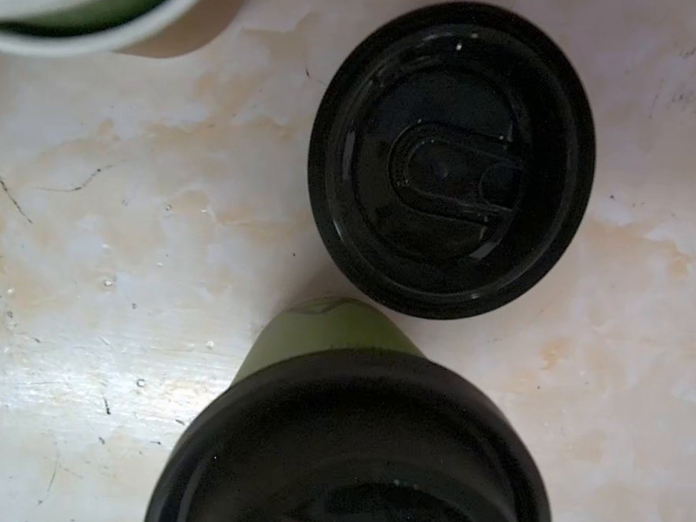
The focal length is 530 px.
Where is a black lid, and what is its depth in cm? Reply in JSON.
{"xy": [452, 146], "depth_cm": 18.1}
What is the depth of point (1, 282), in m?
0.201
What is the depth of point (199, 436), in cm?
10.6
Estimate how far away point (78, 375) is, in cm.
21.4
